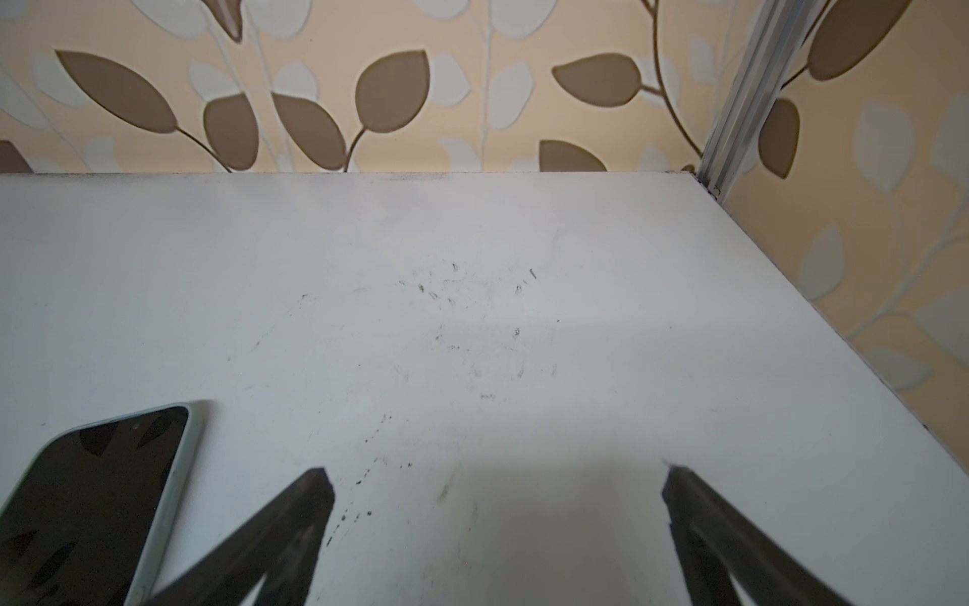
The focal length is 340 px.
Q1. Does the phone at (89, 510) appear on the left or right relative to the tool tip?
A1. left

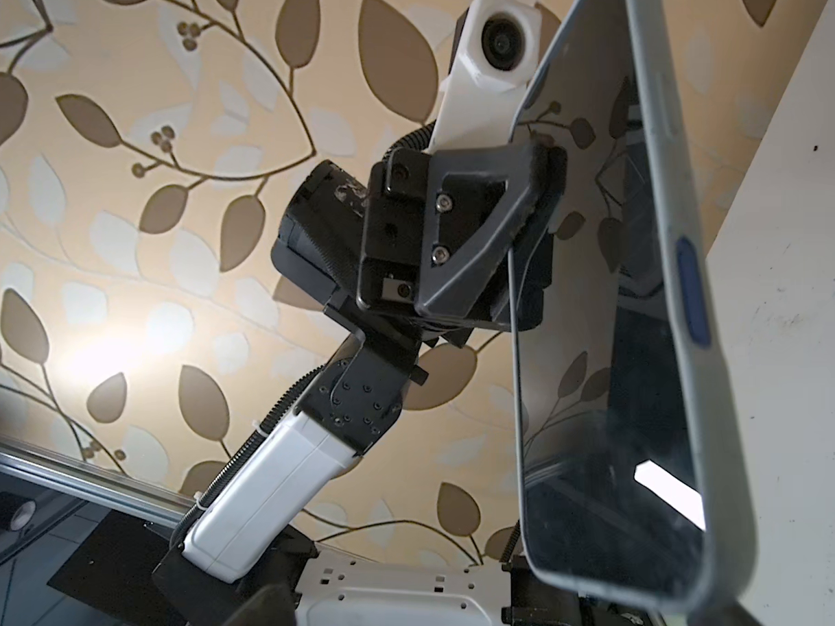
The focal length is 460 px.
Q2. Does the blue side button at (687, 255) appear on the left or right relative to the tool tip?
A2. right

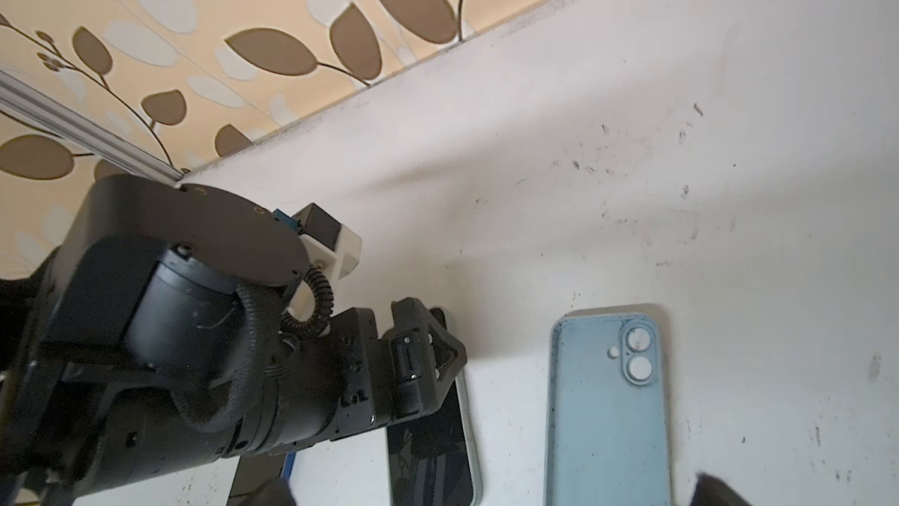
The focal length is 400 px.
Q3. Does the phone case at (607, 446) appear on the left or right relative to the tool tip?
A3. right

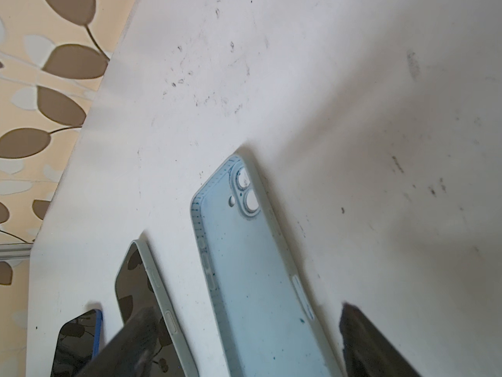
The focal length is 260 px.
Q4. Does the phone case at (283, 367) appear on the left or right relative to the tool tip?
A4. right

